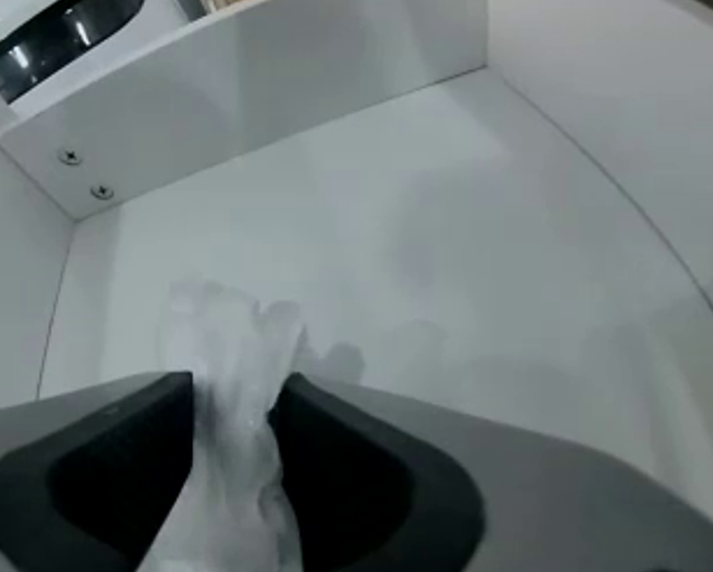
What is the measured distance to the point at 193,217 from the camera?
165 mm

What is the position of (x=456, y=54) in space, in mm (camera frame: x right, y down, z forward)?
(63, -123, 174)

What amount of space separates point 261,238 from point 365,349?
2.70 inches

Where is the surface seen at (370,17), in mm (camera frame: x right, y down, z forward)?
(15, -125, 140)

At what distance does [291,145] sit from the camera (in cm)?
17.9

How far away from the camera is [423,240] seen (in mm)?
152

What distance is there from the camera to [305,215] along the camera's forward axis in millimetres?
161

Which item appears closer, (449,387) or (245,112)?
(449,387)

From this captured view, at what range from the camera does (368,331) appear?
13.8 centimetres

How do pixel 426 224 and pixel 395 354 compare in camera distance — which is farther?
pixel 426 224

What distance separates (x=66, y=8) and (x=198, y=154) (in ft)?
1.58

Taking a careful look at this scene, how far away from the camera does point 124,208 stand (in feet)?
0.56

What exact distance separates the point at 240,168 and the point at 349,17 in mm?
97

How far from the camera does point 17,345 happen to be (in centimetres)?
11.6

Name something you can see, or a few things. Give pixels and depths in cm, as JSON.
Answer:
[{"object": "bare drawer floor", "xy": [500, 289], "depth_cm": 14.1}]

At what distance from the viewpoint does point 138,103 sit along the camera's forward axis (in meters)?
0.13

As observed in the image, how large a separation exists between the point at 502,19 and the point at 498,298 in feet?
0.47
